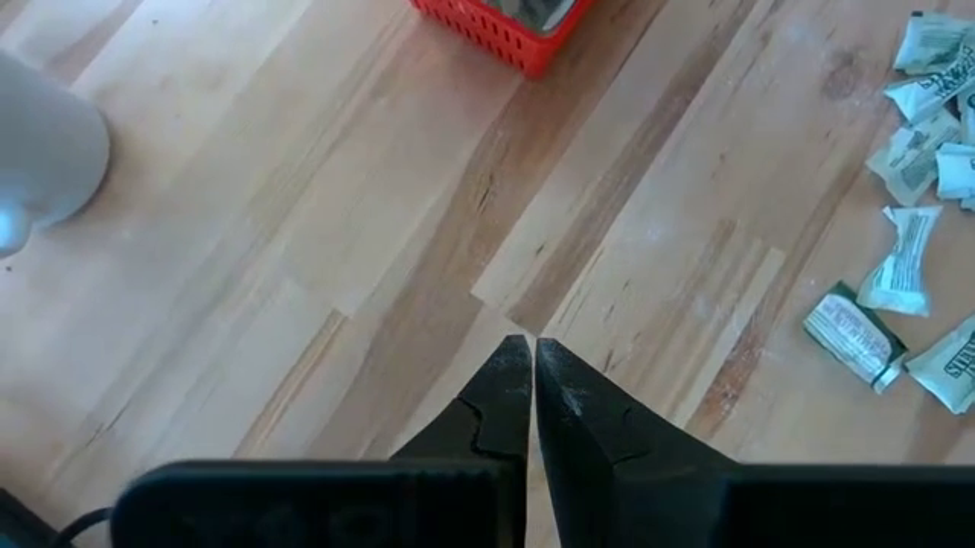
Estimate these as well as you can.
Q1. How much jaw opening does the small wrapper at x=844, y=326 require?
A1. 30 millimeters

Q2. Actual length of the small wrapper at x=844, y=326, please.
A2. 52 millimeters

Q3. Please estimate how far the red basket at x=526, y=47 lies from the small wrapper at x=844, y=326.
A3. 219 millimeters

